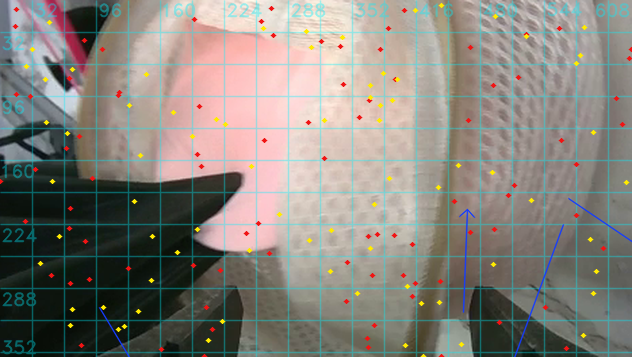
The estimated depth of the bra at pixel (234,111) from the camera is 8 in.
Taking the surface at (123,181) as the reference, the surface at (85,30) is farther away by 11 in.
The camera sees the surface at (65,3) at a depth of 22 in.
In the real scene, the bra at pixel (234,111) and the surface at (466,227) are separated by 4 in, point to point.
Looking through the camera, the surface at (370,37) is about 6 in away.
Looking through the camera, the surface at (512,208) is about 6 in away.
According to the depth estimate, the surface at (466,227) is 5 in from the camera.
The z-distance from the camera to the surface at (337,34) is 6 in.
